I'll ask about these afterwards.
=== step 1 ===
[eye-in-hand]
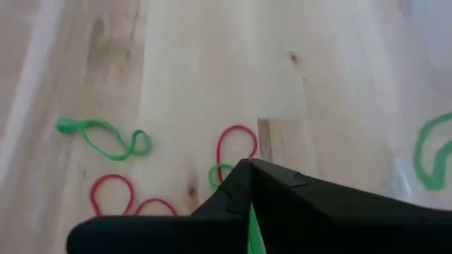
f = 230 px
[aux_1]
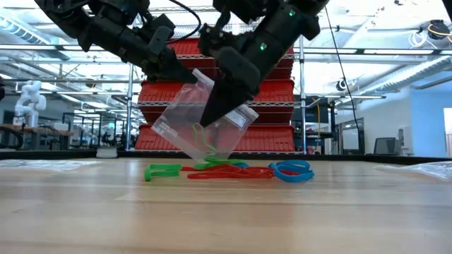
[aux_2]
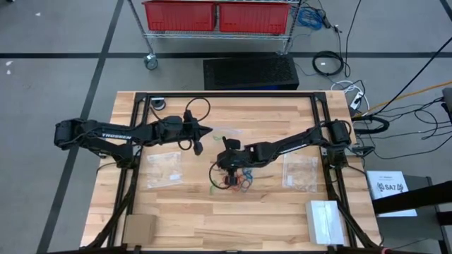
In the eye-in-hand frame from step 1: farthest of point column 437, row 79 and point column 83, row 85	point column 437, row 79
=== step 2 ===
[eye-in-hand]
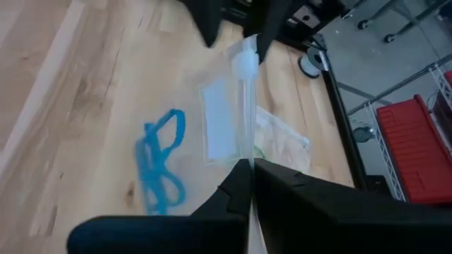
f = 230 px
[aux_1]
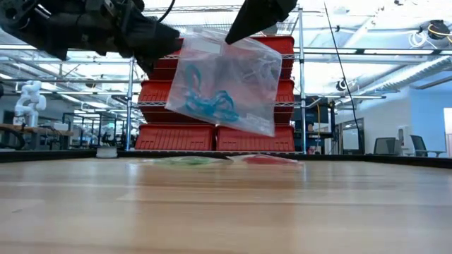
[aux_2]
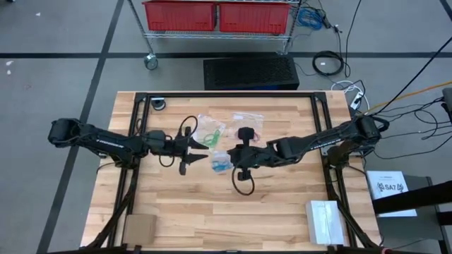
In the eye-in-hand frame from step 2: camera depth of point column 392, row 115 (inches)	49.3
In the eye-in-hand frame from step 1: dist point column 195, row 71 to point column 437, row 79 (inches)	9.0
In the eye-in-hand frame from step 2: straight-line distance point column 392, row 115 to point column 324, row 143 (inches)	41.7
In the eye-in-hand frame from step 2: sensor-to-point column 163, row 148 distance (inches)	12.2
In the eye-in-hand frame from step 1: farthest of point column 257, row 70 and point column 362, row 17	point column 362, row 17
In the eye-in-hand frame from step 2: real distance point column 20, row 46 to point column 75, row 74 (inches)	2.7
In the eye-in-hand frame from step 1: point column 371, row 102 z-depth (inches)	7.8
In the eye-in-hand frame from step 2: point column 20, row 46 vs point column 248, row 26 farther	point column 20, row 46
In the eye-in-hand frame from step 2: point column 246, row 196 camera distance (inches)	2.5
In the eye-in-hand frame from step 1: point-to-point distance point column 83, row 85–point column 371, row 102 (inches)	9.3
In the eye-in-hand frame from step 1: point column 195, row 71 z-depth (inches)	7.4
